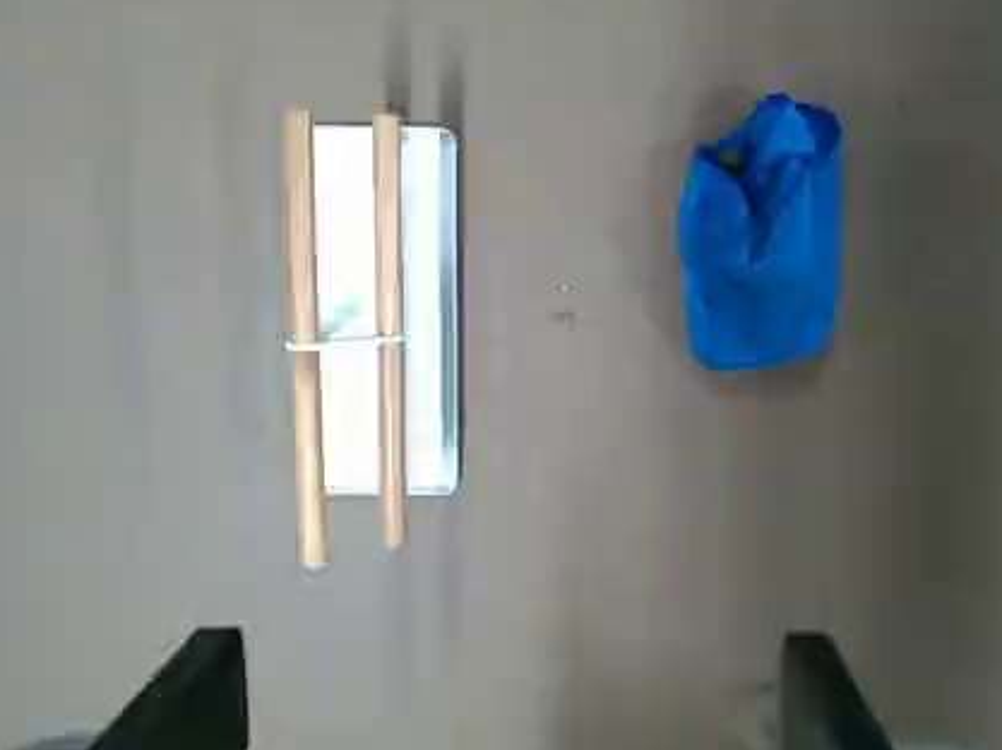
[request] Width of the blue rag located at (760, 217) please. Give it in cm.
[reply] Close to 9.9 cm.
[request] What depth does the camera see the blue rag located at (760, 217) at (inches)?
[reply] Maybe 22.5 in.
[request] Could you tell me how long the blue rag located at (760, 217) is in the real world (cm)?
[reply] About 16.3 cm.
